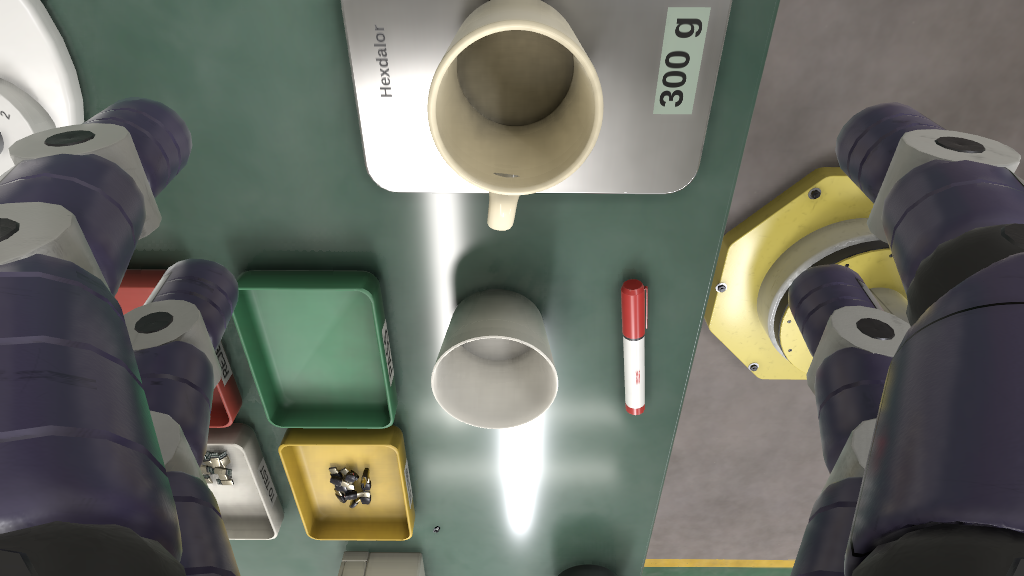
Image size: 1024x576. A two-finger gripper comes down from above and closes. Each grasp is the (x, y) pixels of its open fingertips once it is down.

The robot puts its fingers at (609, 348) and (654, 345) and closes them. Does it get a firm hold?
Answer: Yes

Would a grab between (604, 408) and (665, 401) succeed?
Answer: No

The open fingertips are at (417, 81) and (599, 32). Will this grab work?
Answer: Yes

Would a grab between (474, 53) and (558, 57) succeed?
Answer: No

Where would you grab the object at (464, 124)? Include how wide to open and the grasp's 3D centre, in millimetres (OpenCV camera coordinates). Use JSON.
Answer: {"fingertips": [[439, 50], [593, 60]], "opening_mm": 90, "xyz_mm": [3, -136, 333]}

